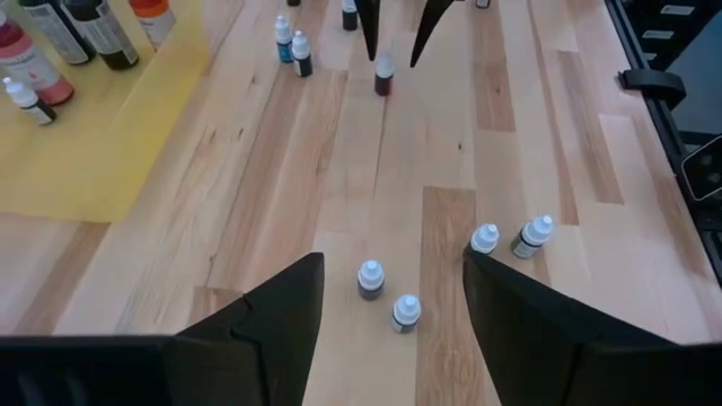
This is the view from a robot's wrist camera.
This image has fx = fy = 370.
[request] Determine whether the gripper lies to the right or left of the yellow tray at [76, 162] in image coordinates.
1. right
2. left
[reply] 1.
[request] Which way, left or right, should the white cap at [372, 270] be dragged across the image to reach the pink-capped bottle?
1. left
2. right
[reply] 1.
[request] Moving the yellow tray at [76, 162] toward the pink-capped bottle: up or down, as seen in the picture?
1. up
2. down
[reply] 1.
